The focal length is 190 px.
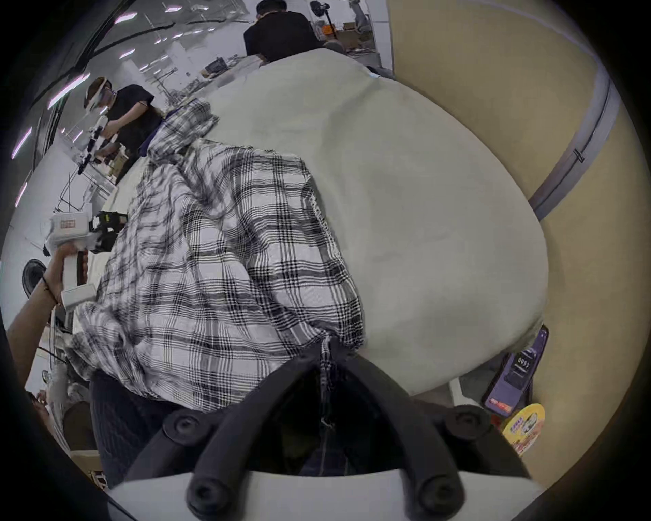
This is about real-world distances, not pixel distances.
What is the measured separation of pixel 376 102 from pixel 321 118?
3.38 inches

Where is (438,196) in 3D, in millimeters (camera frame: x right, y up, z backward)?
(87, 49, -128)

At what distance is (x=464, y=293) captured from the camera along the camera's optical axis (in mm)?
102

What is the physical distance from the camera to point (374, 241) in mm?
129

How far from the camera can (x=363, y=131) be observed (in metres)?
0.181

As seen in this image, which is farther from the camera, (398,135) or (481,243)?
(398,135)

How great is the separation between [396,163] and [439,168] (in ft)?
0.129

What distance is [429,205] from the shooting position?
127 millimetres

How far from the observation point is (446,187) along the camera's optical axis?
12.9cm

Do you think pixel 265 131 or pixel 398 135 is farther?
pixel 265 131

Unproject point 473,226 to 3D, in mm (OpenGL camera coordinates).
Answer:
(108, 25, -113)

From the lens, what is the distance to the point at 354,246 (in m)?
0.133

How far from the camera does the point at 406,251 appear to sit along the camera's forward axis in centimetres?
12.0

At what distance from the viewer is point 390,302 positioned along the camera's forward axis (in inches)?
4.60

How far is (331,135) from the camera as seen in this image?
18.9 centimetres

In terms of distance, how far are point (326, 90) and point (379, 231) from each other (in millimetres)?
326

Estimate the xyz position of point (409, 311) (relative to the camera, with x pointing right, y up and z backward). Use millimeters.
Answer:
(52, -32, -111)

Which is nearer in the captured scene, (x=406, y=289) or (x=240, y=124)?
(x=406, y=289)

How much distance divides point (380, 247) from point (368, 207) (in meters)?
0.034

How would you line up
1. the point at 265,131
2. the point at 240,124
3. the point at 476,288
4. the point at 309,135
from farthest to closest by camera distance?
the point at 240,124 > the point at 265,131 > the point at 309,135 > the point at 476,288

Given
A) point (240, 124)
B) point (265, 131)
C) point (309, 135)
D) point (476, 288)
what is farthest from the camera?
point (240, 124)

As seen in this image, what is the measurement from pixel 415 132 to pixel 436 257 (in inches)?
5.71
